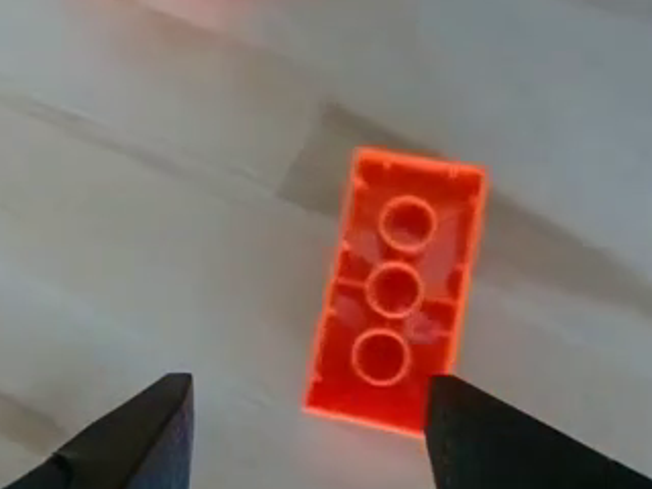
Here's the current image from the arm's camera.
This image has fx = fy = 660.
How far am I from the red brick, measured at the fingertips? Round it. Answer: approximately 6 cm
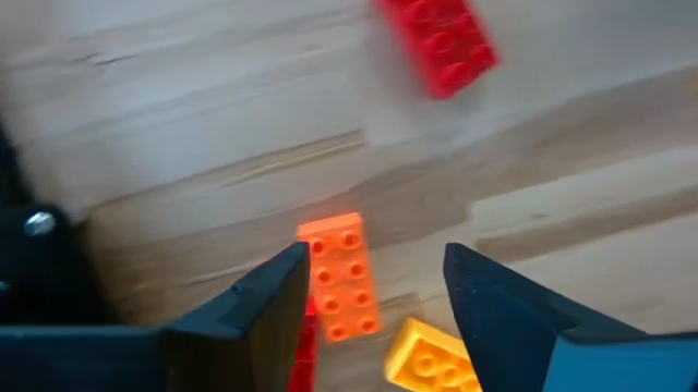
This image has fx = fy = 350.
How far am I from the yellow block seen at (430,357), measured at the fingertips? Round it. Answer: approximately 12 cm
